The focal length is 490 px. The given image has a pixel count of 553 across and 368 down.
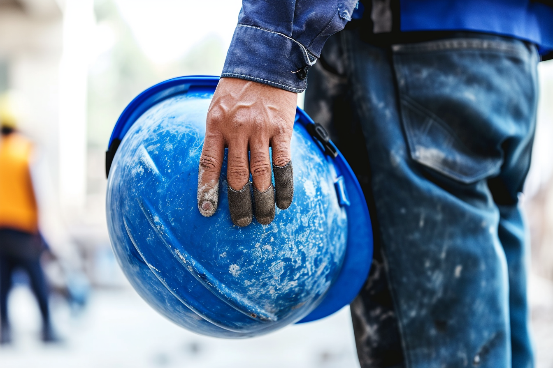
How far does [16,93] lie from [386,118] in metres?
8.92

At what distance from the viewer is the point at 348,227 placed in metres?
1.33

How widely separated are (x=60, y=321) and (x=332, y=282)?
444 centimetres

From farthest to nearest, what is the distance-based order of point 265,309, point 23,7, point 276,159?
point 23,7, point 265,309, point 276,159

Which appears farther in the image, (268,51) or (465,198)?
(465,198)

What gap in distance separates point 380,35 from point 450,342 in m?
0.83

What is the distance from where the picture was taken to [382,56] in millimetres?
1298

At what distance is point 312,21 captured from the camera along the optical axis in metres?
1.02

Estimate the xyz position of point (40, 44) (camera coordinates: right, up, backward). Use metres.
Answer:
(-4.44, 2.64, -9.16)

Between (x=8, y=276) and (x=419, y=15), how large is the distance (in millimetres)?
4165

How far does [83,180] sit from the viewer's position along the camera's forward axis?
38.5 ft

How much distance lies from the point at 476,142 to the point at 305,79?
20.4 inches

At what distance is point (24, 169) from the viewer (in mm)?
4078

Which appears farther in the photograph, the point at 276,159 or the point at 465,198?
the point at 465,198

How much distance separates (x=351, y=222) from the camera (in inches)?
52.1

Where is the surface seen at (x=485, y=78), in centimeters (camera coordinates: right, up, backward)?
(54, 27, -126)

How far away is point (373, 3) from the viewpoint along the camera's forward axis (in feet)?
4.31

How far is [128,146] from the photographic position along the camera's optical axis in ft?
4.03

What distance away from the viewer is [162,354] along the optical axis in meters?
3.71

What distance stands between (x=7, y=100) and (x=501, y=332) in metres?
4.37

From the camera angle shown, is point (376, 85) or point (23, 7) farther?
point (23, 7)

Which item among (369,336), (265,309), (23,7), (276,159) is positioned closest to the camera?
(276,159)

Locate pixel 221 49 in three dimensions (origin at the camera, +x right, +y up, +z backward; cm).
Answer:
(-361, 889, -3197)
